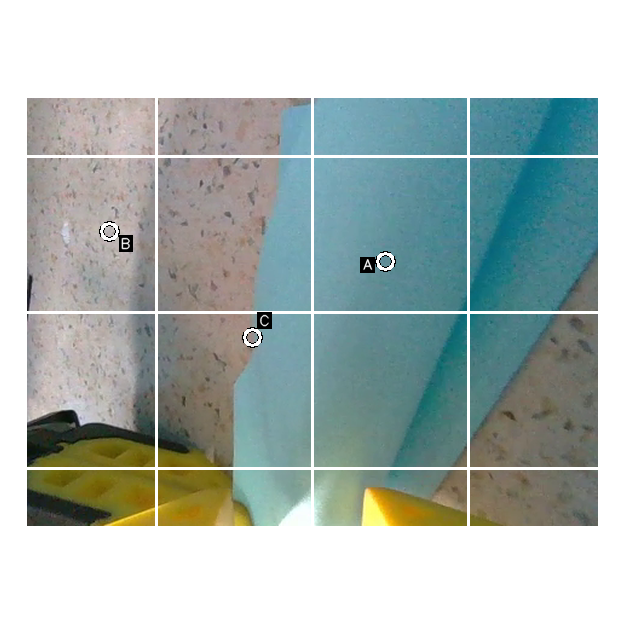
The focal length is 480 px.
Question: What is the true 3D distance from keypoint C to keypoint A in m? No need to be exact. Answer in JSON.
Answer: {"value_m": 0.05}

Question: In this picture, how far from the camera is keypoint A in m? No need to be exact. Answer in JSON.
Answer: {"value_m": 0.09}

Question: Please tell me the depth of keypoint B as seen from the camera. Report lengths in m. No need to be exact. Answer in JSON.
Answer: {"value_m": 0.18}

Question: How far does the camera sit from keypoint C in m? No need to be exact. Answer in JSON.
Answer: {"value_m": 0.13}

